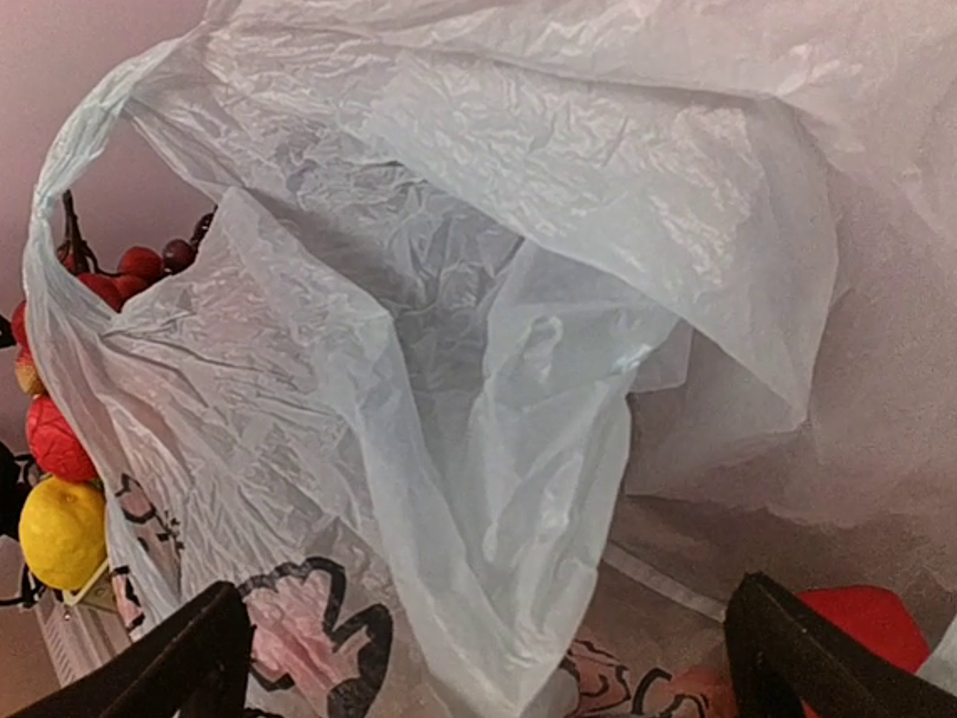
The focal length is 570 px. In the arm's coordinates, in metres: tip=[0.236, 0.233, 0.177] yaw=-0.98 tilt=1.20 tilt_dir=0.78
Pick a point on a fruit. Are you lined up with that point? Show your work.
Fruit: pixel (61, 525)
Where the gripper would land if lowered vertically: (662, 678)
Offset right in the picture ≈ -0.323 m
Offset up in the picture ≈ 0.070 m
Picture right, in the arm's axes = (cos(yaw), sin(yaw)) = (cos(-0.98), sin(-0.98)) = (0.557, -0.830)
Picture up, in the arm's axes = (-sin(yaw), cos(yaw)) = (0.830, 0.557)
Move = offset right × picture right + offset up × picture up = -0.323 × (0.557, -0.830) + 0.070 × (0.830, 0.557) = (-0.122, 0.307) m
Goal = tip + move = (0.236, 0.233) + (-0.122, 0.307) = (0.114, 0.540) m
Length of the move = √((-0.122)² + 0.307²) = 0.330 m
Lined up (within 0.02 m)? 0.330 ≥ 0.02, so no
